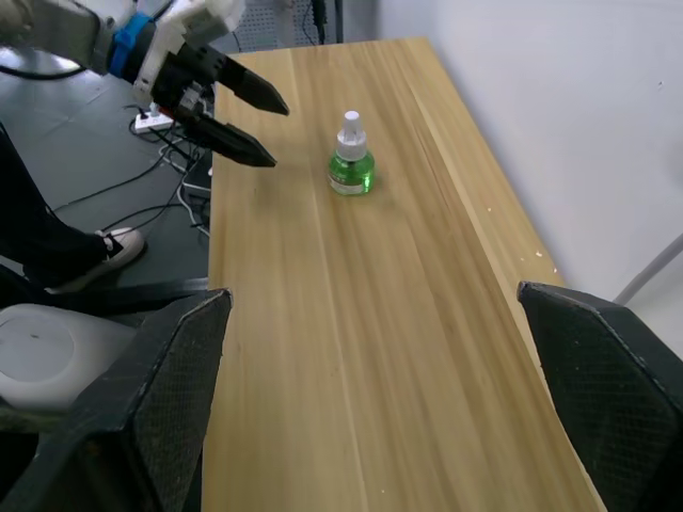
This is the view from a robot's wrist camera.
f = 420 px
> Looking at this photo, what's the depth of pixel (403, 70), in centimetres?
54.7cm, roughly.
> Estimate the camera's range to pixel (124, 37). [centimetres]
Depth: 31.6cm.
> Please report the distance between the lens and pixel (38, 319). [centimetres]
Close to 36.8cm.
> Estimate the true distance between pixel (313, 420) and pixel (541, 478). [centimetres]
Just about 14.9cm.
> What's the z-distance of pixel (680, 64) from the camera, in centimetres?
Roughly 22.7cm from the viewpoint.
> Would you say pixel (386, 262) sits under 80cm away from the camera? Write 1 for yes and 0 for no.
1
